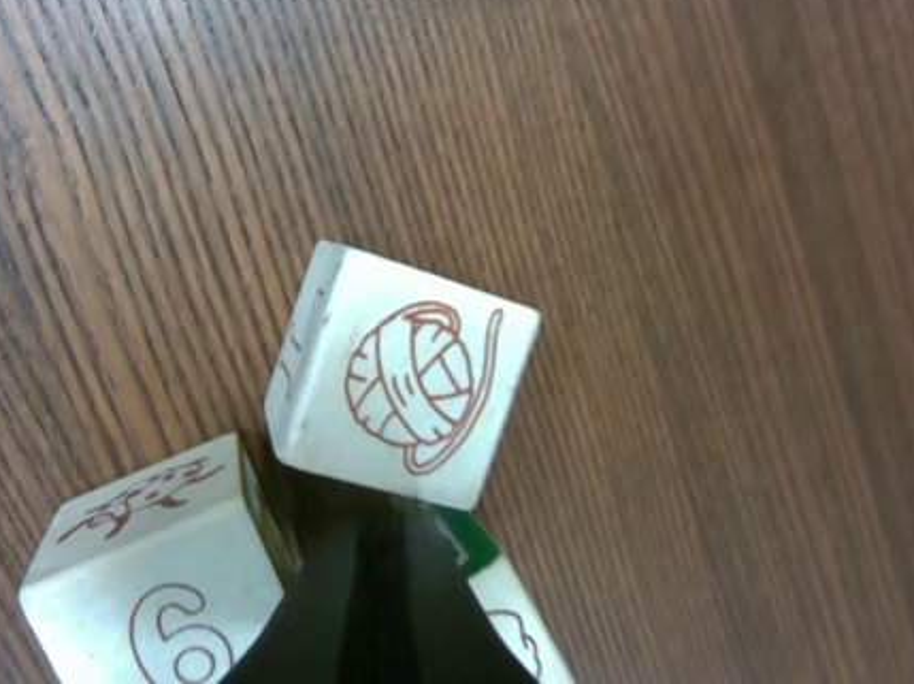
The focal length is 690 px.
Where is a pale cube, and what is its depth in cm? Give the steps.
Pixel: (405, 352)
Edges: (361, 484), (431, 276)
Apparent size = sqrt((431 - 361)^2 + (484 - 276)^2) = 219 px
Physical size: about 3.0 cm
Depth = focal length * physical size / apparent size = 690 * 3.0 / 219 = 9.5 cm
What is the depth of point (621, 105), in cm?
12.6
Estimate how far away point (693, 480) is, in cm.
13.9
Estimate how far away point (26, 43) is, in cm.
10.4
